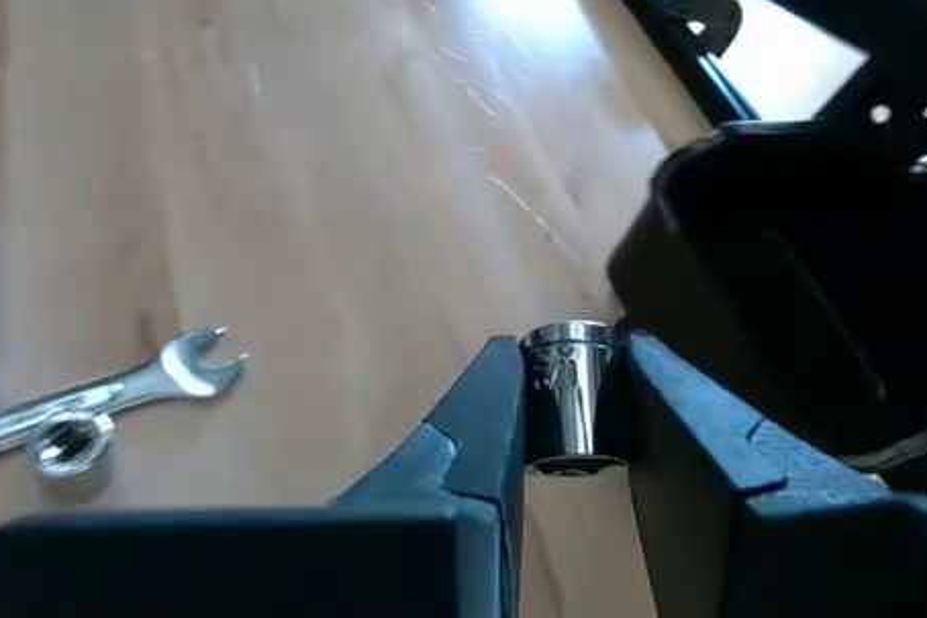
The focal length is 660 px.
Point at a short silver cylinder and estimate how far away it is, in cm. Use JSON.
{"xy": [570, 349], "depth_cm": 9.8}
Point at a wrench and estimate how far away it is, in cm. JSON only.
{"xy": [170, 376], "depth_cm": 19.1}
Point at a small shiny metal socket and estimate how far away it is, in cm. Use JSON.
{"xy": [72, 437], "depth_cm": 17.2}
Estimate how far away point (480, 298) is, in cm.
26.0
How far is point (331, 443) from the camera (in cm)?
20.1
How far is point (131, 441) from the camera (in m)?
0.178
